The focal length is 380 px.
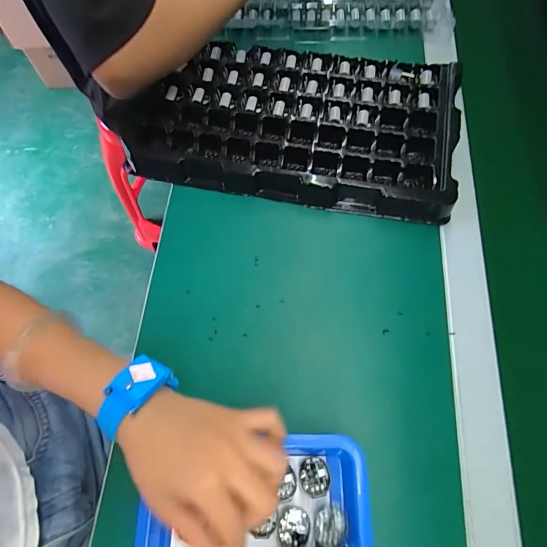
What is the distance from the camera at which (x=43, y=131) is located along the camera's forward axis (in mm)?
1323

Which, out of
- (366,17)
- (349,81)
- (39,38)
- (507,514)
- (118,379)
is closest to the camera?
(118,379)

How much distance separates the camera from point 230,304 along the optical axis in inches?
14.98

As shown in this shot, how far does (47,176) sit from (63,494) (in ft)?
3.866

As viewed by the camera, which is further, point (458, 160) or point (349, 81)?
point (349, 81)

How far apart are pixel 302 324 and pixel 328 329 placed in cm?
2.5

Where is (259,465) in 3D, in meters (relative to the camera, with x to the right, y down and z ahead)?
(-0.010, 0.131, 0.259)

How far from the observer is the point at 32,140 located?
1.310 metres

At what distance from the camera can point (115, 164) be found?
86.3 centimetres

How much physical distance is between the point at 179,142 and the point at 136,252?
0.783m

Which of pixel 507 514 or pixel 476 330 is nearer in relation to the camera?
pixel 507 514

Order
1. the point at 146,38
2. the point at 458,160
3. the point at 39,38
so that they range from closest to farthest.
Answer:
the point at 146,38, the point at 458,160, the point at 39,38

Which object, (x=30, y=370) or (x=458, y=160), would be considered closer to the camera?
(x=30, y=370)

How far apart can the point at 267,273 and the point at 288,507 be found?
0.208 meters

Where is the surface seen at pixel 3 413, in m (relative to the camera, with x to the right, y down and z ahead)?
(-0.273, 0.141, 0.387)

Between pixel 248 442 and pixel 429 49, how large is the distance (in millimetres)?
534

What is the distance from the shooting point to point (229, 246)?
0.409 meters

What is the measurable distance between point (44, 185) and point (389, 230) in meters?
1.235

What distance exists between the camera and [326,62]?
47.3 cm

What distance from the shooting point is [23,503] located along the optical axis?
1.089ft

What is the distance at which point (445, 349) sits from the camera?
14.05 inches

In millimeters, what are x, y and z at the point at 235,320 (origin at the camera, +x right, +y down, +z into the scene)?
(-37, 45, 373)

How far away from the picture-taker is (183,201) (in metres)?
0.434
